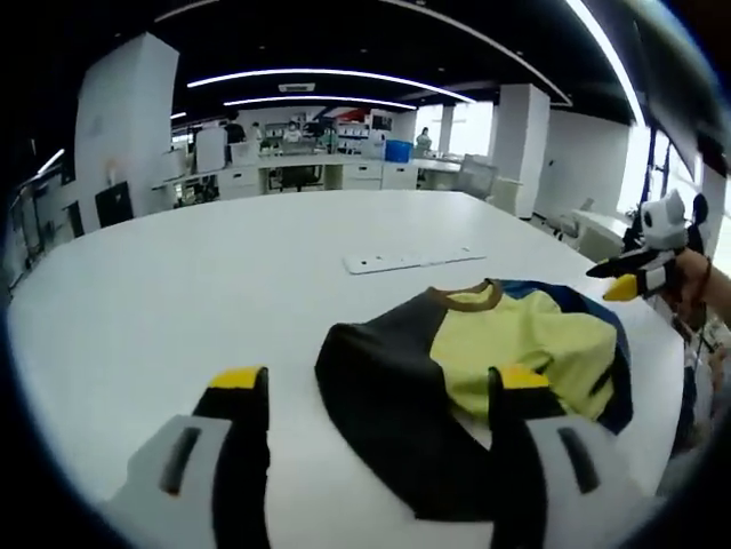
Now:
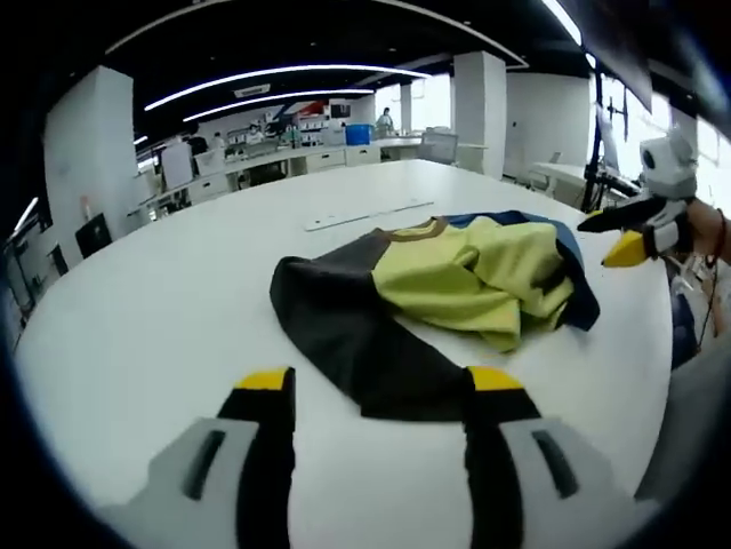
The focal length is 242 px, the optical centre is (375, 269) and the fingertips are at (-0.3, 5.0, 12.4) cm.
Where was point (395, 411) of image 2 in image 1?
[447, 516]
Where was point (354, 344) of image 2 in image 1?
[412, 447]
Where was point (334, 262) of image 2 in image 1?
[388, 330]
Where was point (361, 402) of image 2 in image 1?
[415, 506]
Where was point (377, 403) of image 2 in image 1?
[431, 508]
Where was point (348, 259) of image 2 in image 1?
[404, 326]
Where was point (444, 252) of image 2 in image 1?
[504, 333]
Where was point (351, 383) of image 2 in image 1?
[405, 486]
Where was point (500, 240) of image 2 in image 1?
[564, 336]
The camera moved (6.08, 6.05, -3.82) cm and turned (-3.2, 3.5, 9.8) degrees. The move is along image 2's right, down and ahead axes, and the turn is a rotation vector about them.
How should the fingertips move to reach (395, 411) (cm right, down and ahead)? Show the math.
Match in image 1: (447, 516)
Lens distortion: too large to triangulate
Depth by eye: about 15.0 cm
Right of the camera: about 1.4 cm
Down from the camera: about 10.1 cm
From the fingertips = (right, down, depth) - fingertips = (1.4, 10.1, 15.0) - (-0.3, 5.0, 12.4) = (1.7, 5.1, 2.6) cm
Between the fingers? no
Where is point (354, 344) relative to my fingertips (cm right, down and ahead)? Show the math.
Match in image 1: (412, 447)
Lens distortion: too large to triangulate
Depth by eye: about 18.0 cm
Right of the camera: about -1.6 cm
Down from the camera: about 5.8 cm
From the fingertips = (right, down, depth) - fingertips = (-1.6, 5.8, 18.0) - (-0.3, 5.0, 12.4) = (-1.3, 0.8, 5.6) cm
Between the fingers? no
